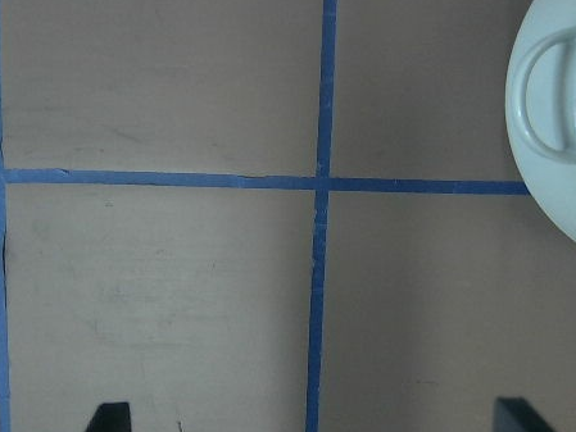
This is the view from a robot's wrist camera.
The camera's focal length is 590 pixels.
### What's the z-distance of point (331, 241) from the camera? Give it in millimetres. Number only.
443

### Can you tell if point (535, 163) is more than 200 millimeters away from the camera?
yes

### Find the distance between point (99, 86) and the camera. Give it in millimetres. Number only.
418

### In this picture, how far from the camera is point (241, 390)? Give it in millimetres. Number only.
459

### How far into the scene is point (107, 119), counting from the camera? Give it in millimetres. Number only.
422

### Work out how far point (311, 312) is from the camera's viewpoint. Give it in millimetres. Number only.
451

